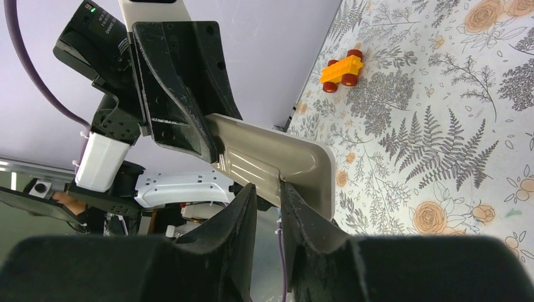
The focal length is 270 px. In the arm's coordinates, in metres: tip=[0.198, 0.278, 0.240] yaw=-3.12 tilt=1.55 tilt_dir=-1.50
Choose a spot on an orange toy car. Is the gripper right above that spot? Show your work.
Orange toy car: pixel (342, 72)
Spot straight below the gripper: (524, 244)
Offset right in the picture ≈ -0.109 m
Offset up in the picture ≈ 0.343 m
Picture right, in the arm's axes = (cos(yaw), sin(yaw)) = (cos(-3.12), sin(-3.12)) = (-1.000, -0.022)
Picture up, in the arm's axes = (-sin(yaw), cos(yaw)) = (0.022, -1.000)
Move = offset right · picture right + offset up · picture up = -0.109 · (-1.000, -0.022) + 0.343 · (0.022, -1.000) = (0.117, -0.341) m
New position = tip + move = (0.198, 0.278) + (0.117, -0.341) = (0.315, -0.063) m
Length of the move = √(0.117² + (-0.341)²) = 0.361 m
Lined up (within 0.02 m)? 0.361 ≥ 0.02, so no
